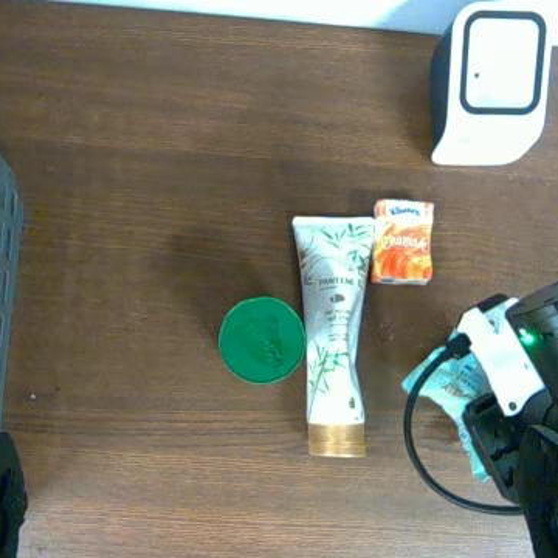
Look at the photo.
(1) How much does the packet @ (403,217) measure along its longest side?
Solution: 0.08 metres
(2) Quick check: width of the packet @ (403,217)?
Solution: 0.05 metres
(3) What's the distance to the packet @ (403,217) from the camera position?
Solution: 0.46 metres
